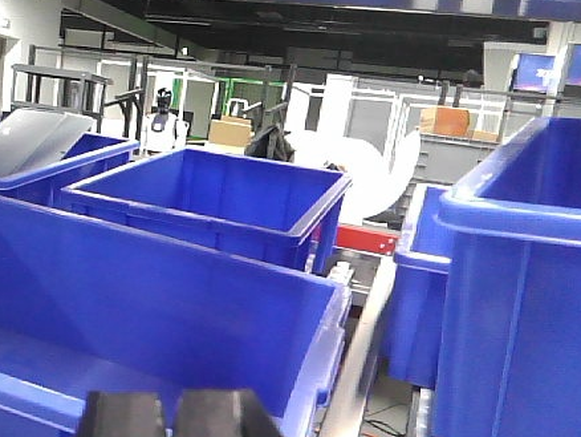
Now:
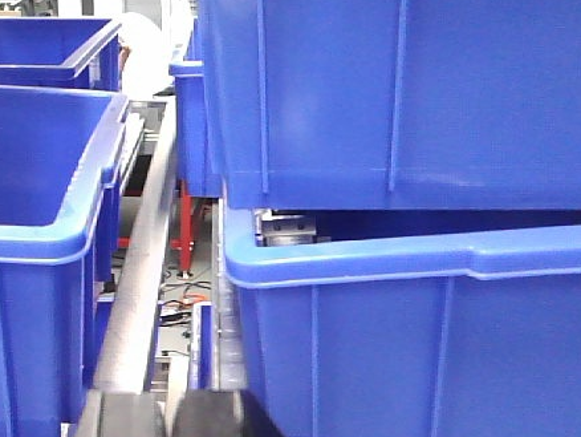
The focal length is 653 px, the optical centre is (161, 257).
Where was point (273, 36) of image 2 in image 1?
[524, 339]
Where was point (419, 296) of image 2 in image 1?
out of view
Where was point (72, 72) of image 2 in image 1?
[297, 240]
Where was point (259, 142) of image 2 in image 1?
[489, 425]
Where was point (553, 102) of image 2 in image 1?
out of view
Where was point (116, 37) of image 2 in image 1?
[343, 192]
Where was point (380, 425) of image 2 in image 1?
out of view
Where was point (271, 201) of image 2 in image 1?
out of view
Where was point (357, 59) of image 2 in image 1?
out of view
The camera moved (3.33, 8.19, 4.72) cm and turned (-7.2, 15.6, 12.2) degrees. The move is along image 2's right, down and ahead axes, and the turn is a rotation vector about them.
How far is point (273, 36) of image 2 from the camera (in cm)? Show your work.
Match in image 1: (524, 339)
Lens distortion: small
Without the rotation = (524, 339) rotated by (7.2, -15.6, -12.2) degrees = (318, 200)
Shift in y = 200 - 36 = 164 px
Pixels from centre = 200 - 257 = -57 px
Depth = (focal length × move down - pixels from centre × move ahead) / shift = (653 × 8.19 - (-57) × 4.72) / 164 = (5348.07 - (-269.04)) / 164 = 5617.11 / 164 = 34.3 cm
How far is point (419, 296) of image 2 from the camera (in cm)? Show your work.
Match in image 1: out of view, so can't triangulate
Depth ≈ 33.5 cm
